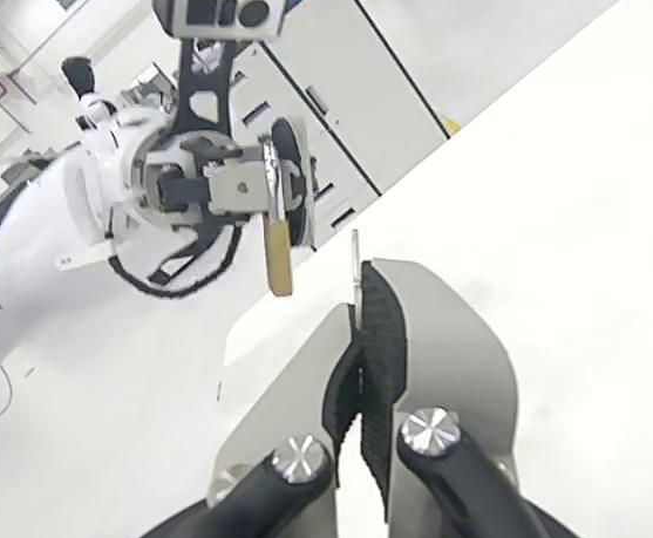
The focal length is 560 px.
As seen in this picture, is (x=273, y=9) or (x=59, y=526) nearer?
(x=273, y=9)

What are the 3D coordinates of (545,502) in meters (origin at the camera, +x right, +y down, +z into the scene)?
(0.102, 0.107, 0.247)

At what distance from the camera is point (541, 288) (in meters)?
0.362

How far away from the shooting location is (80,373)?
396.5cm

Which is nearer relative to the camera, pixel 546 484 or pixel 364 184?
pixel 546 484

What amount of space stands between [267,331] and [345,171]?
1.637 metres

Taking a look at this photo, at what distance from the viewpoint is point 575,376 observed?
0.951ft

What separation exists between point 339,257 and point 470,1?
4232 mm

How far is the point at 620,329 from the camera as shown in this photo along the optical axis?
292 mm

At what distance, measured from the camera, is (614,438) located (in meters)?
0.246

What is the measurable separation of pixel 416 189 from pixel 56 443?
3391 millimetres

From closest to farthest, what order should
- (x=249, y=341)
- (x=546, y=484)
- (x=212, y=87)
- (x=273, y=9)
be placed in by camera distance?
(x=546, y=484)
(x=273, y=9)
(x=212, y=87)
(x=249, y=341)

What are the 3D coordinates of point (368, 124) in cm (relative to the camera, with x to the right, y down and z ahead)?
(17.3, -54.5, 214.4)

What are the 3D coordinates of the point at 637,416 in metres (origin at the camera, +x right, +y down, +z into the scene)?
(0.144, 0.068, 0.247)

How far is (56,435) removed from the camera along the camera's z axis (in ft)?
11.133

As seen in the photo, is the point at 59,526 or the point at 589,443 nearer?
the point at 589,443

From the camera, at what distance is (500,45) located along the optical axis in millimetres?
3071

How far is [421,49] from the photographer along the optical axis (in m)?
4.109

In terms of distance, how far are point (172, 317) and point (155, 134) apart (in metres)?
3.385

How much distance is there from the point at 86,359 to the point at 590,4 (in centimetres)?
390.5

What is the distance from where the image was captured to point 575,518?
230 mm

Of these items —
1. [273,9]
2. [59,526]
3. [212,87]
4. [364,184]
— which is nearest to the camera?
[273,9]

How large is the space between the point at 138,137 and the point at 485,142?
37.1cm
